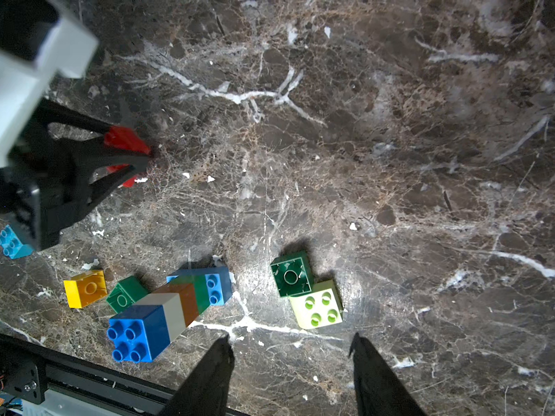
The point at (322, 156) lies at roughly 21.3 centimetres from the camera.
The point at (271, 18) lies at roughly 21.0 centimetres from the camera.
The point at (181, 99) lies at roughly 24.3 centimetres from the camera.
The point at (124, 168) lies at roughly 22.9 centimetres from the camera.
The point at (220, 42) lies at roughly 22.5 centimetres from the camera.
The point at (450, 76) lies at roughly 17.8 centimetres from the camera.
